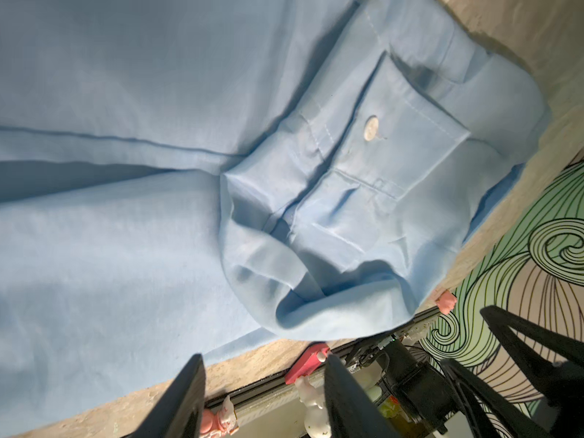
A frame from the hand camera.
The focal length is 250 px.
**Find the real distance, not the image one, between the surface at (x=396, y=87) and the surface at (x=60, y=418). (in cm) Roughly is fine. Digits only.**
27

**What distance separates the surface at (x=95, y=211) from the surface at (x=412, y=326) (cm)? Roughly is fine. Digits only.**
71

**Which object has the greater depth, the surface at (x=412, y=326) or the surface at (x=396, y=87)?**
surface at (x=412, y=326)

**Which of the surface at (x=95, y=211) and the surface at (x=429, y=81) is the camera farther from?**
surface at (x=429, y=81)

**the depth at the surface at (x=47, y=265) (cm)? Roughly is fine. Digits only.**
10

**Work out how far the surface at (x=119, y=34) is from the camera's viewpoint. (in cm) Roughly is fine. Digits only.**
7

